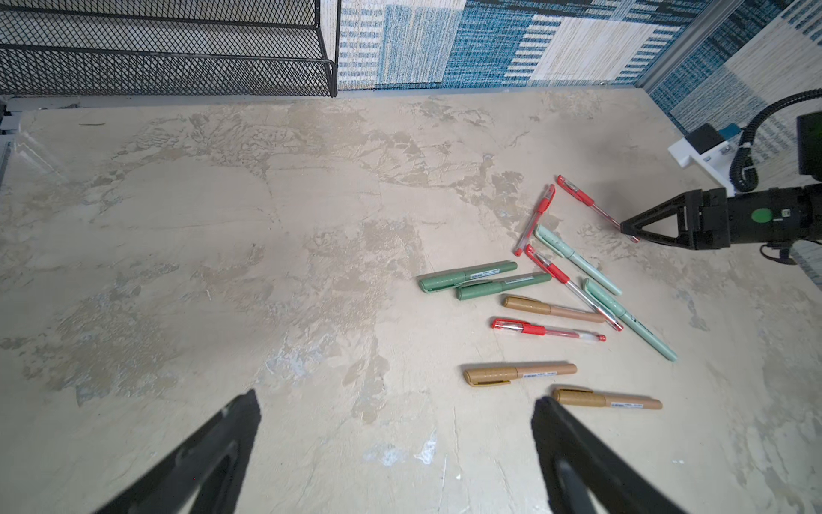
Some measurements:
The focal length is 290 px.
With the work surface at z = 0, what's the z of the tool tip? Roughly 20.6 cm
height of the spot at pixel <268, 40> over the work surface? Roughly 7.5 cm
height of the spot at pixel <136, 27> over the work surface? Roughly 7.6 cm
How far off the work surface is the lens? Roughly 31.1 cm
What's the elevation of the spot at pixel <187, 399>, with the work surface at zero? Roughly 0.0 cm
